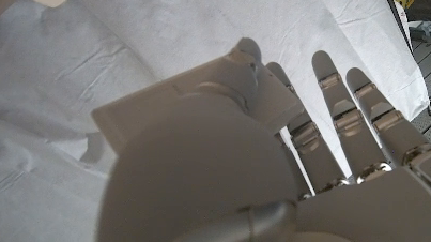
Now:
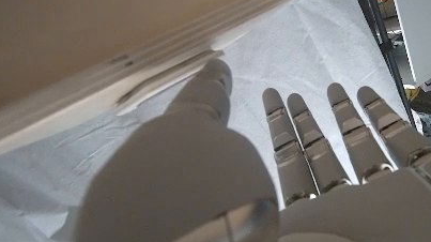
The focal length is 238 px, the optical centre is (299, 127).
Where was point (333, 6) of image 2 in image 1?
out of view
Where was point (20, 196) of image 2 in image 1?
[42, 127]
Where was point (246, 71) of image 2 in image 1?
out of view
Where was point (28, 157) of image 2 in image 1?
[35, 92]
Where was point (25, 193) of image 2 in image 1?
[44, 124]
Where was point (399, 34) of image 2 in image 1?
out of view
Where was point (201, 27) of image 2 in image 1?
out of view
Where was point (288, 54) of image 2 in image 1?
out of view
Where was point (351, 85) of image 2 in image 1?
out of view
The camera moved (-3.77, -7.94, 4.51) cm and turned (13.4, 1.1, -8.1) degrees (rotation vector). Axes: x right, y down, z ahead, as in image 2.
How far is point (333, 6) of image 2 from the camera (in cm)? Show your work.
Same point in image 1: out of view, so can't triangulate
Depth ≈ 54.2 cm
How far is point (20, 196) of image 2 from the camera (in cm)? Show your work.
Same point in image 1: (42, 127)
Lens distortion: small, but non-square pixels can throw off triangulation
Depth ≈ 44.3 cm
